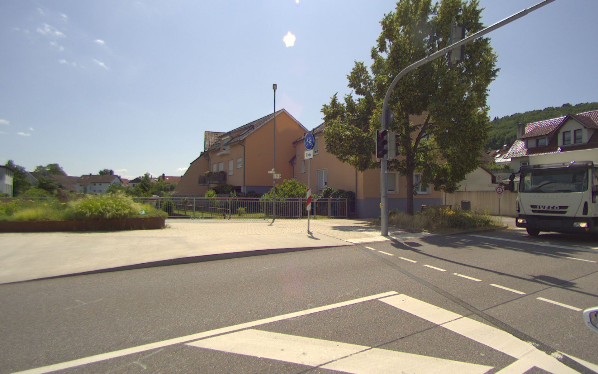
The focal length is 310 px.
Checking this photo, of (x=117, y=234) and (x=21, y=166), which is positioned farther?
(x=21, y=166)

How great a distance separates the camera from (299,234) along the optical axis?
30.7 feet

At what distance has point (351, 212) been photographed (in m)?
21.4

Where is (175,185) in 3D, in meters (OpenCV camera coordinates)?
(-18.96, -0.55, 46.31)

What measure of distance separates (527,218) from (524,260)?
19.2 ft

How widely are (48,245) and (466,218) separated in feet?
46.6

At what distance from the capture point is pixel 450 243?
28.4ft

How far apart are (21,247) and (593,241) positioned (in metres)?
15.6

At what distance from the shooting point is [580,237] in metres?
10.3

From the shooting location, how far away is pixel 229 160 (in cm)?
3413

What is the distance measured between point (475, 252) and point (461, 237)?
2.28m

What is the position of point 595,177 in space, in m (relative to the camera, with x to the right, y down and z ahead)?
(9.85, -0.37, 10.26)

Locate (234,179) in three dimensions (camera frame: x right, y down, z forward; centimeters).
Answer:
(-707, -98, 3275)

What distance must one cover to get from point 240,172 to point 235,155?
2.27 m

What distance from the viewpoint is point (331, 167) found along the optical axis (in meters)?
24.6

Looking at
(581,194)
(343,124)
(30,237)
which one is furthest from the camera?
(343,124)

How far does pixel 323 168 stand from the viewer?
26122mm

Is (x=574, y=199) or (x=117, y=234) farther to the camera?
(x=574, y=199)

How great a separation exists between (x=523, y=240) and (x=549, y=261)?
321 cm

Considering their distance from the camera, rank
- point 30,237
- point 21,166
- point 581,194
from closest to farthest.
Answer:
1. point 30,237
2. point 581,194
3. point 21,166

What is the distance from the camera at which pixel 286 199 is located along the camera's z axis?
20.7 metres

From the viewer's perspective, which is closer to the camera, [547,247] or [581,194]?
[547,247]

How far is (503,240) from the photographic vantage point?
31.0 feet
